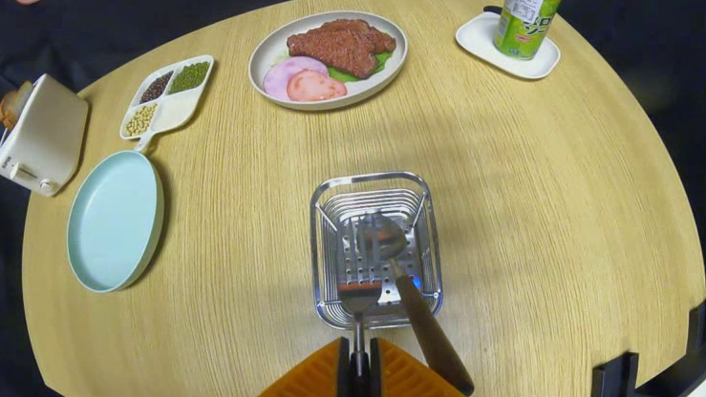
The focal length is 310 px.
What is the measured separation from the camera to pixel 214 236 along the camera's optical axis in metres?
0.311

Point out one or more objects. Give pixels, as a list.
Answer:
- spoon (409, 290)
- fork (360, 298)
- wire cutlery holder (353, 200)

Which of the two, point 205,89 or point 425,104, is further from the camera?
point 205,89

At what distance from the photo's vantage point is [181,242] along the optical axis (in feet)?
1.031

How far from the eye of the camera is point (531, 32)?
294mm

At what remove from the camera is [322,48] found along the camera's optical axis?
1.159 ft

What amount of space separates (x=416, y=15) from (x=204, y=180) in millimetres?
415

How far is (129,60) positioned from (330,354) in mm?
830

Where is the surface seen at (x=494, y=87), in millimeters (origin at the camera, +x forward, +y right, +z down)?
(334, 171, -159)

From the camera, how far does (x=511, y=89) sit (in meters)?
0.330

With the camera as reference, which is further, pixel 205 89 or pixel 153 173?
pixel 205 89

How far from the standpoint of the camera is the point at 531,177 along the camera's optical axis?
286mm

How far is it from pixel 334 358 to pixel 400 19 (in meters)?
0.499

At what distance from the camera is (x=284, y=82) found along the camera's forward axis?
0.350 metres

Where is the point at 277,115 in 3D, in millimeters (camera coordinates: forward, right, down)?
(356, -90, -114)

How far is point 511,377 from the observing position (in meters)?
0.217

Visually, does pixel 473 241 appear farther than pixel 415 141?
No

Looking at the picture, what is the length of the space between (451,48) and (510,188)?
0.790ft
